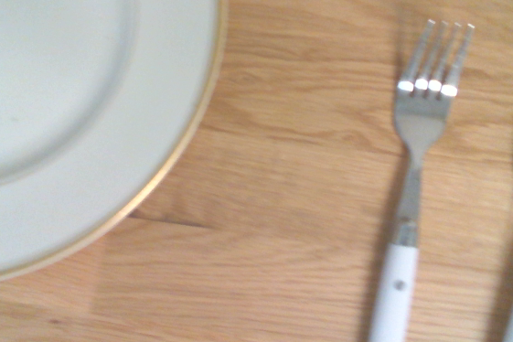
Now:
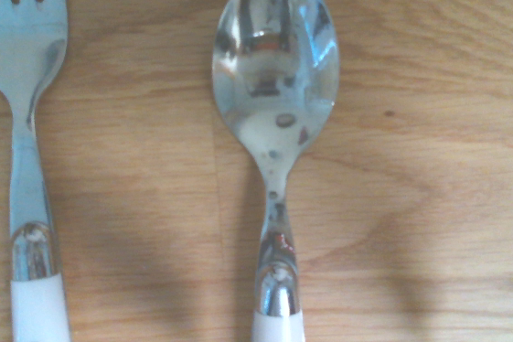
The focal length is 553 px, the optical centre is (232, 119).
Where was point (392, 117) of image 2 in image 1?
out of view
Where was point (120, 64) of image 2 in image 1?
[469, 141]
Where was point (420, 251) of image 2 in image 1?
out of view
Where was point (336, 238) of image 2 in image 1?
out of view
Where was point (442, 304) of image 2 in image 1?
out of view
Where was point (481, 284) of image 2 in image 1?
out of view
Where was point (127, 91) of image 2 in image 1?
[469, 157]
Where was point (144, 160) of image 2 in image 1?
[469, 196]
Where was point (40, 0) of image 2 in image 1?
[438, 98]
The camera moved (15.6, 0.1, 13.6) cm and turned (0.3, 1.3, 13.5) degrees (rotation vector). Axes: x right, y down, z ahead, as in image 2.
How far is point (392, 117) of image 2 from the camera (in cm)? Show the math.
Same point in image 1: out of view, so can't triangulate
Depth: about 17.1 cm
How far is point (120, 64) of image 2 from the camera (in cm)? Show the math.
Same point in image 1: (469, 141)
Lens distortion: small
Without the rotation = (469, 141) rotated by (-0.3, -1.3, -13.5) degrees = (453, 90)
Parallax in x = 453 - 120 = 333 px
Pixels from centre = 453 - 232 = 221 px
Depth = (focal length * move right - pixels from centre * move ahead) / parallax = (553 * 15.6 - 221 * 13.6) / 333 = (8626.8 - 3005.6) / 333 = 5621.2 / 333 = 16.9 cm
